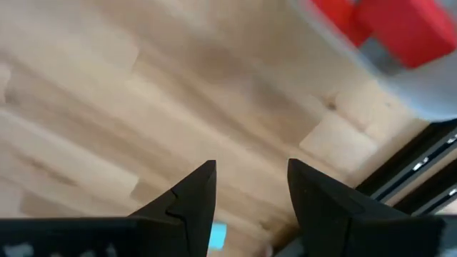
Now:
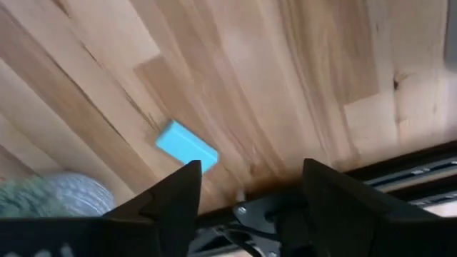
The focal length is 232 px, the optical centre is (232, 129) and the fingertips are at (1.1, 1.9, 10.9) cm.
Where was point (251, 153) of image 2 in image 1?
[251, 214]
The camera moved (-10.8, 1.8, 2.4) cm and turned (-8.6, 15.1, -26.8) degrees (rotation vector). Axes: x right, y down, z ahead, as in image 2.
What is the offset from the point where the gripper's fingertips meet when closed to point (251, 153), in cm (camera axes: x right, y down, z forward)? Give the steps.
In image 1: (251, 214)
Lens distortion: small
With the camera's turn undone = (251, 214) rotated by (8.6, -15.1, 26.8) degrees = (160, 165)
Parallax in x = 160 - 251 = -91 px
Pixels from centre = 160 - 232 = -72 px
Depth = (focal length · move right - pixels from centre · move ahead) / parallax = (232 · (-10.8) - (-72) · 2.4) / (-91) = (-2505.6 - (-172.8)) / (-91) = -2332.8 / (-91) = 25.6 cm
Right of the camera = (x - centre x) · depth / focal length = (251 - 232) · 25.6 / 232 = 2.1 cm
Down from the camera = (y - centre y) · depth / focal length = (153 - 129) · 25.6 / 232 = 2.6 cm
Offset = (right, down, depth) - fingertips = (2.1, 2.6, 25.6) - (1.1, 1.9, 10.9) = (1.0, 0.7, 14.7) cm
If I closed now, would that point be between the fingertips? no
